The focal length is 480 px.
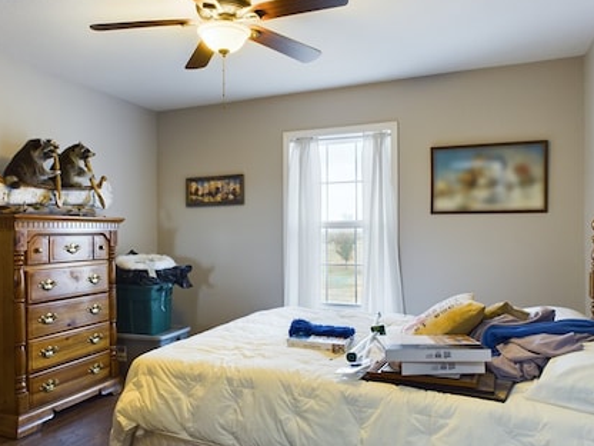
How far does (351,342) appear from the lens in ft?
7.83

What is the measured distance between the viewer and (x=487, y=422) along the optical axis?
163 cm

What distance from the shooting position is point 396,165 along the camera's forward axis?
3.98 metres

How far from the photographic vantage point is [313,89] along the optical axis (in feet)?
13.8

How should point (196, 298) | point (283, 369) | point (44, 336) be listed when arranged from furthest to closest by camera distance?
point (196, 298) → point (44, 336) → point (283, 369)

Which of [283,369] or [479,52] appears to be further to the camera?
[479,52]

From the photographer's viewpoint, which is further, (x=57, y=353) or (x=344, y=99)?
(x=344, y=99)

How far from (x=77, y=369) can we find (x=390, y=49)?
3.09 m

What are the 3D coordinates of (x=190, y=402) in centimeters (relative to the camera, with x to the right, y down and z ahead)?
(-46, 77, 206)

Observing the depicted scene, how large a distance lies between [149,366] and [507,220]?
281cm

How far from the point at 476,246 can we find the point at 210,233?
7.83ft

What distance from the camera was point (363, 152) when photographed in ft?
13.6

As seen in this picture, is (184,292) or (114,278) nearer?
(114,278)

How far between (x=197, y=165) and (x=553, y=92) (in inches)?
121

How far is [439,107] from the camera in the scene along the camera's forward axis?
3855mm

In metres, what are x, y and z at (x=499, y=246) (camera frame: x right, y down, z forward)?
(1.52, 0.17, 3.73)

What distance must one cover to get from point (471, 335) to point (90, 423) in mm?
2401

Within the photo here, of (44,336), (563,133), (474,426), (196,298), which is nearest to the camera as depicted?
(474,426)

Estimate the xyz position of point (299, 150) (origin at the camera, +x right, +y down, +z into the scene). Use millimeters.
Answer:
(12, -655, 4301)

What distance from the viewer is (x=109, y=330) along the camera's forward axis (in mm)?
3544

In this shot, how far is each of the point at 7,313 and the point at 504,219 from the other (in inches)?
138

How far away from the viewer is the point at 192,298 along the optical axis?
15.3 ft

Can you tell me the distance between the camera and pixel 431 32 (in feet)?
9.85
